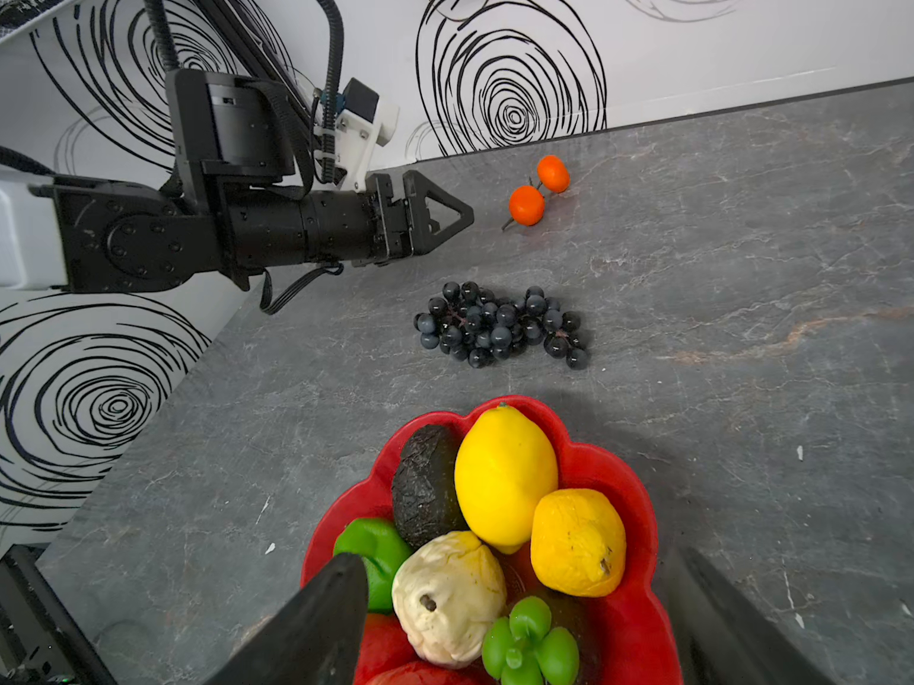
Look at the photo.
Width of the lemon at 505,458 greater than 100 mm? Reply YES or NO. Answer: NO.
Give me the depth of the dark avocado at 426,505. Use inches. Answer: Approximately 10.6 in.
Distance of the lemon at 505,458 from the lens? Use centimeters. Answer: It's roughly 24.8 cm from the lens.
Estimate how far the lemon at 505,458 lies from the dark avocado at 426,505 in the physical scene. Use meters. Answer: 0.067 m or so.
